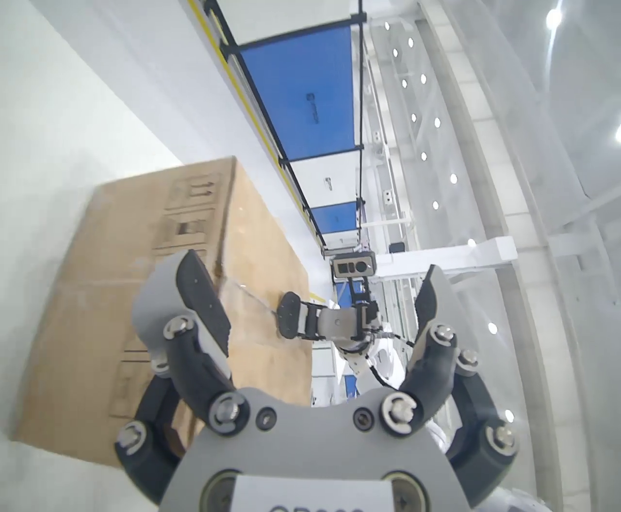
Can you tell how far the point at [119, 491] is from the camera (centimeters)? Around 21.5 centimeters.
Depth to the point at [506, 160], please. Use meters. 4.643 meters from the camera.
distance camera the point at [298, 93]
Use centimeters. The point at [298, 93] sits about 216.7 centimeters away.
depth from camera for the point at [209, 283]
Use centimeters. About 10.6 centimeters from the camera.
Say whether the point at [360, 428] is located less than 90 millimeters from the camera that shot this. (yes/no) yes
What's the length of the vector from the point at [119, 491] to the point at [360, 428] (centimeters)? Roughly 33.7 centimeters.
